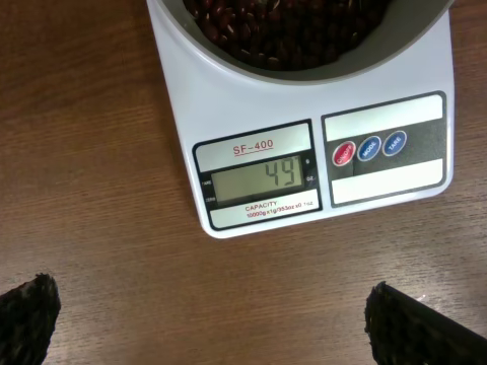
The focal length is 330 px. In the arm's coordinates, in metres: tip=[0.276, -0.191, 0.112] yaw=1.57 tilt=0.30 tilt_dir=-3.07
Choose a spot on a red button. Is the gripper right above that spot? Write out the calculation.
Red button: pixel (345, 151)
Spot straight below the gripper: (221, 213)
Gap right in the image ~ 0.070 m
Gap up in the image ~ 0.039 m
Image right, in the arm's axes = (cos(yaw), sin(yaw)) = (cos(1.57), sin(1.57)) = (0.001, 1.000)
Image up, in the arm's axes = (-sin(yaw), cos(yaw)) = (-1.000, 0.001)
Move = gap right * image right + gap up * image up = 0.070 * (0.001, 1.000) + 0.039 * (-1.000, 0.001) = (-0.039, 0.070) m
Target = tip + move = (0.276, -0.191) + (-0.039, 0.070) = (0.237, -0.121) m
Length of the move = sqrt((-0.039)**2 + 0.070**2) = 0.080 m
Lined up (within 0.02 m)? 0.080 >= 0.02, so no
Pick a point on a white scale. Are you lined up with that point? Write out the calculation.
White scale: pixel (304, 153)
Spot straight below the gripper: (221, 213)
Gap right in the image ~ 0.047 m
Gap up in the image ~ 0.037 m
Image right, in the arm's axes = (cos(yaw), sin(yaw)) = (cos(1.57), sin(1.57)) = (0.001, 1.000)
Image up, in the arm's axes = (-sin(yaw), cos(yaw)) = (-1.000, 0.001)
Move = gap right * image right + gap up * image up = 0.047 * (0.001, 1.000) + 0.037 * (-1.000, 0.001) = (-0.037, 0.047) m
Target = tip + move = (0.276, -0.191) + (-0.037, 0.047) = (0.239, -0.144) m
Length of the move = sqrt((-0.037)**2 + 0.047**2) = 0.060 m
Lined up (within 0.02 m)? 0.060 >= 0.02, so no
